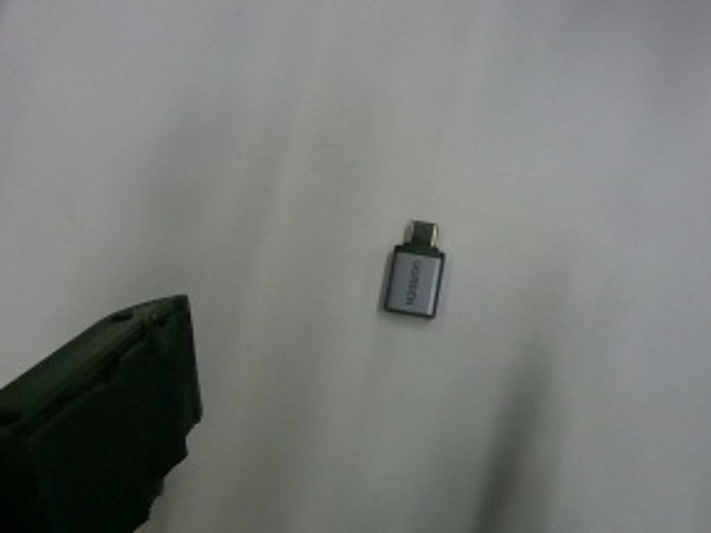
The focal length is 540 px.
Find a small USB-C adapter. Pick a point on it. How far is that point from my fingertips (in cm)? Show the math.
Where the fingertips would meet: at (456, 333), depth ≈ 11.4 cm
Small USB-C adapter: at (417, 271), depth ≈ 14.9 cm
Forward = object depth - fingertip depth = 14.9 - 11.4 = 3.5 cm
Right of the fingertips ≈ -0.8 cm
Down from the fingertips ≈ -1.5 cm
Total distance = √(forward² + right² + down²) = √(3.5² + (-0.8)² + (-1.5)²) = 3.9 cm
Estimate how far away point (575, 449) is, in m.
0.15
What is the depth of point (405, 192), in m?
0.16
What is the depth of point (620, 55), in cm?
16.5
